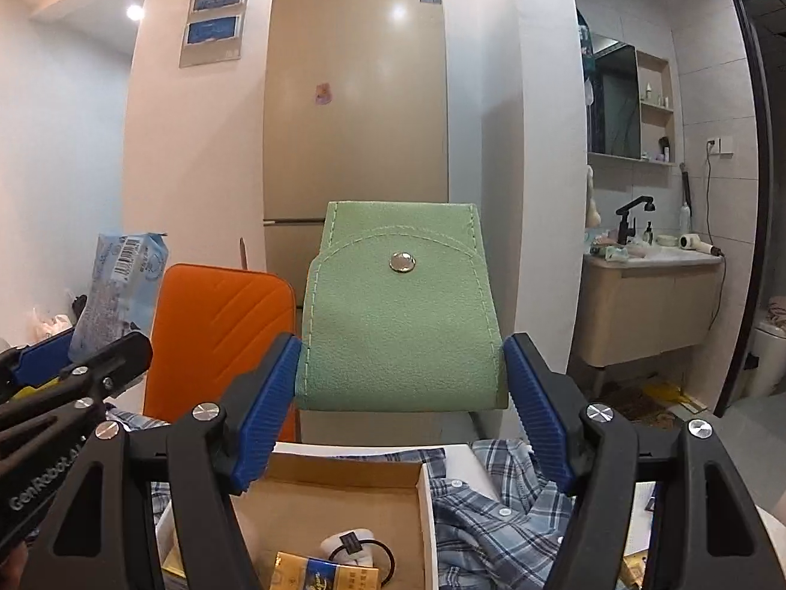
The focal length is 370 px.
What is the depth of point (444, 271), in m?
0.136
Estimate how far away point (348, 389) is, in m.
0.110
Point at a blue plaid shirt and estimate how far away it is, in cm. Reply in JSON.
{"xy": [499, 527], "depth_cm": 25.2}
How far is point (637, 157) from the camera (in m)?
1.487
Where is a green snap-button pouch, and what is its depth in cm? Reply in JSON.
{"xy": [400, 317], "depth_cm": 12.5}
